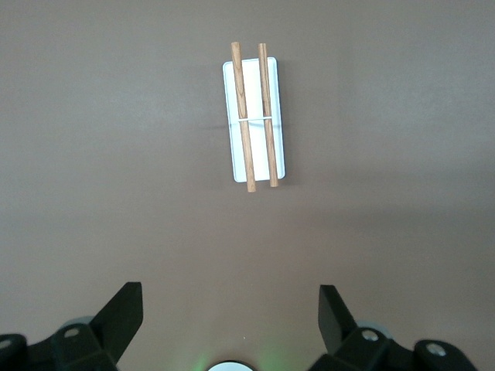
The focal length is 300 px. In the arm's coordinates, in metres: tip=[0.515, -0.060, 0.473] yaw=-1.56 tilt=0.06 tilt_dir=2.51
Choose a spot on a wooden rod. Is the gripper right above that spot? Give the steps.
Wooden rod: pixel (261, 46)
Going straight down, the gripper lands at: (253, 186)
Error right in the picture ≈ 0.021 m
Error up in the picture ≈ 0.247 m
Picture right, in the arm's axes = (cos(yaw), sin(yaw)) = (cos(-1.56), sin(-1.56)) = (0.011, -1.000)
Picture up, in the arm's axes = (-sin(yaw), cos(yaw)) = (1.000, 0.011)
Move = error right * picture right + error up * picture up = 0.021 * (0.011, -1.000) + 0.247 * (1.000, 0.011) = (0.247, -0.018) m
Goal = tip + move = (0.515, -0.060) + (0.247, -0.018) = (0.762, -0.078) m
Length of the move = sqrt(0.247^2 + (-0.018)^2) = 0.248 m
Lined up (within 0.02 m)? 0.248 >= 0.02, so no
